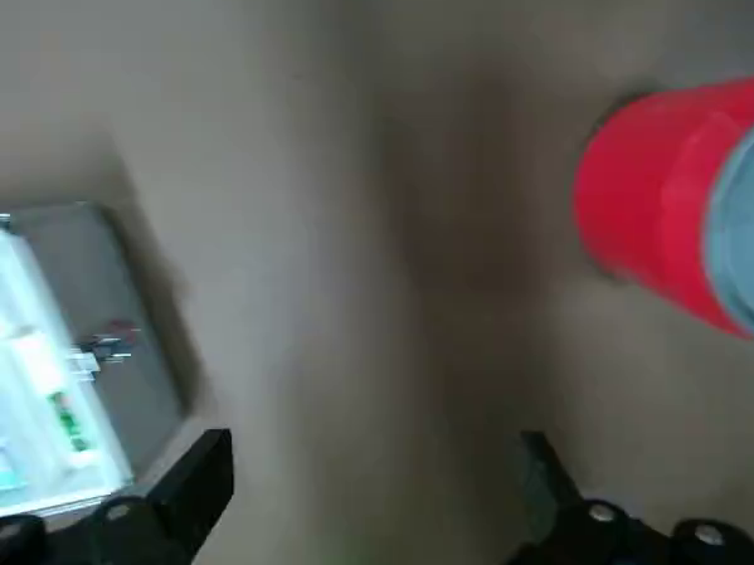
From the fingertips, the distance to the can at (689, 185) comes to 255 mm.
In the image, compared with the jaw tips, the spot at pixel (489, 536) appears lower.
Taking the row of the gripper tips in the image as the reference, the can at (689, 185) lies above it.
